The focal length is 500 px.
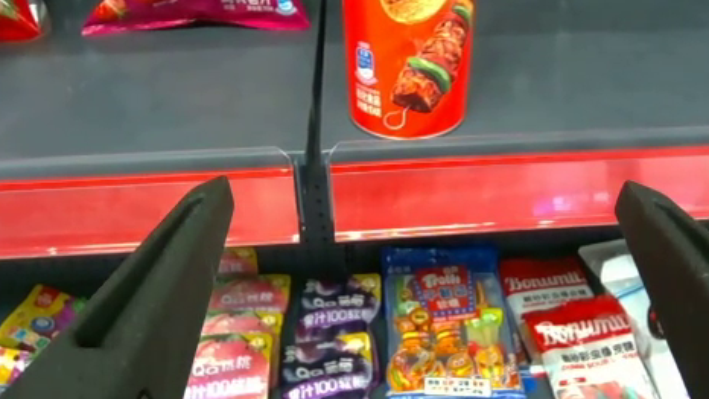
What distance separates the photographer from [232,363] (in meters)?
0.60

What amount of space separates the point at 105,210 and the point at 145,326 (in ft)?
0.67

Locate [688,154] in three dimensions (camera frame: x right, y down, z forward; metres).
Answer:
(0.171, -0.023, 0.242)

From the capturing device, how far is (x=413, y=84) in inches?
9.42

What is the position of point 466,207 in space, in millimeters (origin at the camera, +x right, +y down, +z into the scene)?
(58, 5, 254)

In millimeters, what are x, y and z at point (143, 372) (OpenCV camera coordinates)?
(-34, 28, 81)

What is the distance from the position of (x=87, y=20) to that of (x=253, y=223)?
0.26m

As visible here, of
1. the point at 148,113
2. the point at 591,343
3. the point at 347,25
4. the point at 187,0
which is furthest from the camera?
the point at 591,343

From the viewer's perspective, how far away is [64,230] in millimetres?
268

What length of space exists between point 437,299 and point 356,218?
0.41 m

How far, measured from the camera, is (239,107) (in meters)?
0.30

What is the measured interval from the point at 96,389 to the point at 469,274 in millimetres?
624

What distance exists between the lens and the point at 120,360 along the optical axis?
77mm

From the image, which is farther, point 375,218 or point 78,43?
point 78,43

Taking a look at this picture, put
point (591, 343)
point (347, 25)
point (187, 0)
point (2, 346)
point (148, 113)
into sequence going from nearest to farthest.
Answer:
point (347, 25), point (148, 113), point (187, 0), point (591, 343), point (2, 346)

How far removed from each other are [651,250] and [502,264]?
59.5 cm

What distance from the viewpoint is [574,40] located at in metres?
0.35

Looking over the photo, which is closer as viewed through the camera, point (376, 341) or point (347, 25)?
point (347, 25)

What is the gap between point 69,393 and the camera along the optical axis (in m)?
0.07

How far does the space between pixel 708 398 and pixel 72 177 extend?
0.907ft

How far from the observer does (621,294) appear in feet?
2.01

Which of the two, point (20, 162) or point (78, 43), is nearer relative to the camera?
point (20, 162)

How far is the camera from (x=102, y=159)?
263 millimetres
